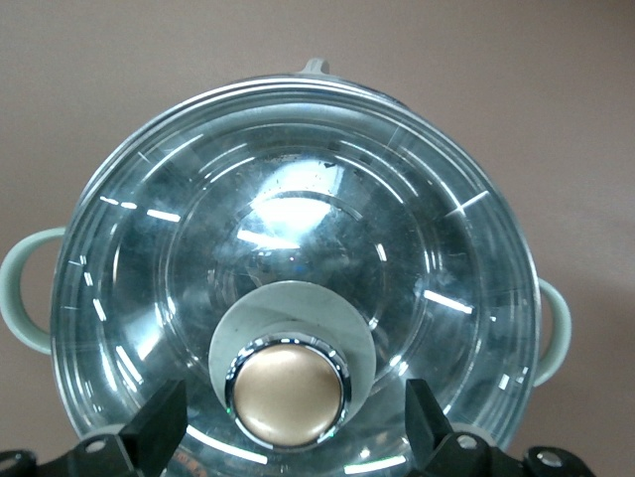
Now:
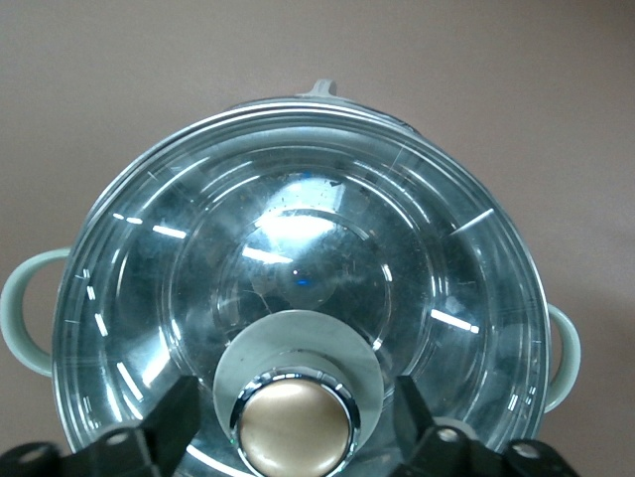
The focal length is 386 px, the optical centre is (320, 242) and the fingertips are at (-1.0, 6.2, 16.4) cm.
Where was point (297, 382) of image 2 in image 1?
[289, 348]
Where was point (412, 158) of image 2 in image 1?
[407, 136]
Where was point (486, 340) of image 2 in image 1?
[478, 320]
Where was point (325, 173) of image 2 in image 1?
[320, 154]
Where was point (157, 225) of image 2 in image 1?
[151, 208]
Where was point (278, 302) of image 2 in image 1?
[273, 279]
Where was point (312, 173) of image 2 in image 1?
[306, 154]
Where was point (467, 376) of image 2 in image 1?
[459, 355]
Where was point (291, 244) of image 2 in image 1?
[286, 226]
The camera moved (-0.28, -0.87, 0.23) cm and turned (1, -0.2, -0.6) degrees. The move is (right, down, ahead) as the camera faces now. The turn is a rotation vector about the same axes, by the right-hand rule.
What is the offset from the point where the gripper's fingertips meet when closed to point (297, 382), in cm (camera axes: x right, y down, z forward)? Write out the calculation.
In image 1: (289, 348)
Lens distortion: small
Corrected for the turn = (289, 348) rotated by (-1, 0.2, 0.6) degrees = (289, 355)
Shift in y = 355 - 382 = -27 px
Pixels from centre = 355 - 242 = 113 px
Depth = (focal length · move down - pixels from centre · move ahead) / shift = (386 · (-0.87) - 113 · 0.23) / (-27) = (-335.82 - 25.99) / (-27) = -361.81 / (-27) = 13.4 cm
Right of the camera = (x - centre x) · depth / focal length = (297 - 320) · 13.4 / 386 = -0.8 cm
Down from the camera = (y - centre y) · depth / focal length = (382 - 242) · 13.4 / 386 = 4.9 cm
Offset = (right, down, depth) - fingertips = (-0.8, 4.9, 13.4) - (-1.0, 6.2, 16.4) = (0.2, -1.3, -3.0) cm
Between the fingers? maybe
